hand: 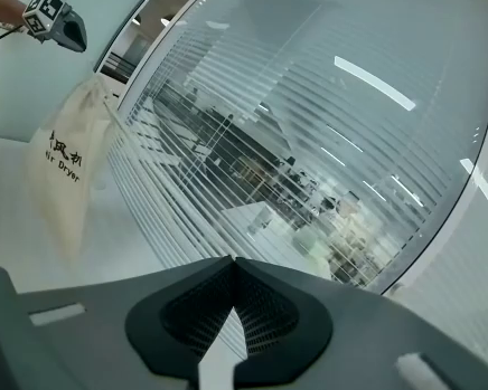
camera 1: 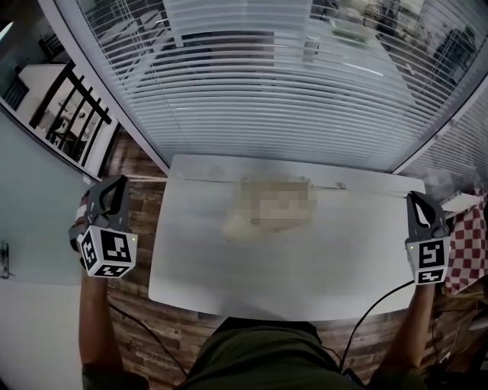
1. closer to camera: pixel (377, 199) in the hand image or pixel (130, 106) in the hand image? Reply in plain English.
Pixel (377, 199) in the hand image is in front.
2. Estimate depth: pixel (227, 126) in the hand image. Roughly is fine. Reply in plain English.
0.42 metres from the camera.
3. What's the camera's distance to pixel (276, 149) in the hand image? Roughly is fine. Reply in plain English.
I'd estimate 0.37 metres.
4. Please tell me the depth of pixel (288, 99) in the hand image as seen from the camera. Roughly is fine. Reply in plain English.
Maybe 0.36 metres.
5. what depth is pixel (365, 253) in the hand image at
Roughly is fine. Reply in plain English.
0.29 metres from the camera.
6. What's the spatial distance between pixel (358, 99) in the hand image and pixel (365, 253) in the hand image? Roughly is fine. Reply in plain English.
Looks like 0.32 metres.
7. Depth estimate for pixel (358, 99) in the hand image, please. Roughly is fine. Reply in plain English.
The camera is 0.29 metres from pixel (358, 99) in the hand image.
